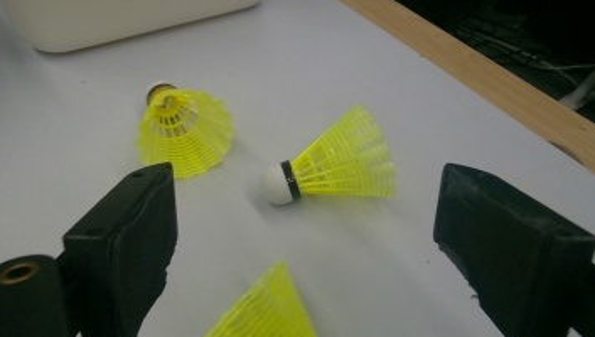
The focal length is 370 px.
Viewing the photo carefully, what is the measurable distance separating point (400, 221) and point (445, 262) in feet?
0.121

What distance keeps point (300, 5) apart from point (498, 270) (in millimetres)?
394

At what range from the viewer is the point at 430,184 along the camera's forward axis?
0.278 metres

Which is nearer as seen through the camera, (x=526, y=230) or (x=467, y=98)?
(x=526, y=230)

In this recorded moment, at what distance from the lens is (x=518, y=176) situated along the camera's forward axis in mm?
296

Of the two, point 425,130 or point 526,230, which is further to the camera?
point 425,130

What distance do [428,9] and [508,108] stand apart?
1.277m

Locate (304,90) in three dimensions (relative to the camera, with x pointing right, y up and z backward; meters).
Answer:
(0.006, 0.070, -0.324)

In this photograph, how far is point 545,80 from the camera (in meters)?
1.570

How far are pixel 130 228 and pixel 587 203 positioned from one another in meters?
0.334

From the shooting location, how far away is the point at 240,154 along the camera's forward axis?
0.270 m

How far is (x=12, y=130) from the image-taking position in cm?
25.4

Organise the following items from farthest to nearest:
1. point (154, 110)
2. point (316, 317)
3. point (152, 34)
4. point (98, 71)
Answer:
1. point (152, 34)
2. point (98, 71)
3. point (154, 110)
4. point (316, 317)

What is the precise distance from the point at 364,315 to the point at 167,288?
0.113 metres

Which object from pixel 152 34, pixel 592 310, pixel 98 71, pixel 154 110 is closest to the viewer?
pixel 592 310

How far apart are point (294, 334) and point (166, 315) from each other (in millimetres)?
69

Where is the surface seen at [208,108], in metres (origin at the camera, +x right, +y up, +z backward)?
(-0.061, 0.041, -0.247)

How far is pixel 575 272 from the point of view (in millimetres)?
68

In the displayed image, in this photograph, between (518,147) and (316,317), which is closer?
(316,317)

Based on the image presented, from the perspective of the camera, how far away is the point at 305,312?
0.207 meters

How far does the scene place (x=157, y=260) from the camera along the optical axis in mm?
80

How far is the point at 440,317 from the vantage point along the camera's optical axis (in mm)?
218

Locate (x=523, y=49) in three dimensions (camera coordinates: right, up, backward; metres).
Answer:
(0.935, 0.495, -1.563)
